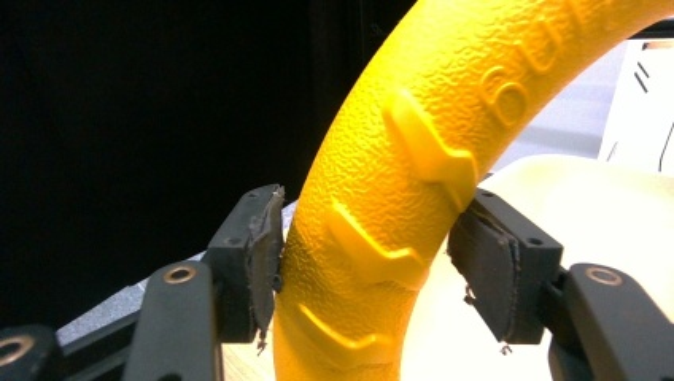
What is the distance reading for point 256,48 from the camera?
1148mm

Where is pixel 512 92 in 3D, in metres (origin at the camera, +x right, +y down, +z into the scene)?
(0.037, -0.020, 0.072)

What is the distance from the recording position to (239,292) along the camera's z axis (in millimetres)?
77

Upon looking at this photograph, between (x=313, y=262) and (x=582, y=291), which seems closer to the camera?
(x=582, y=291)

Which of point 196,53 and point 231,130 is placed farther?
point 231,130

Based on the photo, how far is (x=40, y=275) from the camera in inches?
35.79

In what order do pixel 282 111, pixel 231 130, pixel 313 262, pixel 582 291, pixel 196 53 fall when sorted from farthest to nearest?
pixel 282 111
pixel 231 130
pixel 196 53
pixel 313 262
pixel 582 291

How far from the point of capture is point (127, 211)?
1.022 m

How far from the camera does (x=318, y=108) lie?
1418 mm

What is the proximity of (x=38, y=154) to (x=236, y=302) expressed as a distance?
105.7 cm

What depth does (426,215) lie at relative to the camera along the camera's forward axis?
80 millimetres

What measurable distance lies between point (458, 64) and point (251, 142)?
122.4cm

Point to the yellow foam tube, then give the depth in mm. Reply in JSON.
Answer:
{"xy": [412, 183], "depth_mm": 77}

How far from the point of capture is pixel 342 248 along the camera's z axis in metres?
0.081

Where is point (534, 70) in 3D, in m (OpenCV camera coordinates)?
(0.041, -0.025, 0.070)

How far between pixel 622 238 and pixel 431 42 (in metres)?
0.286

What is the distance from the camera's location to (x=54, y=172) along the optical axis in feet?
2.884

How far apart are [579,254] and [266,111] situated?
112.1 centimetres
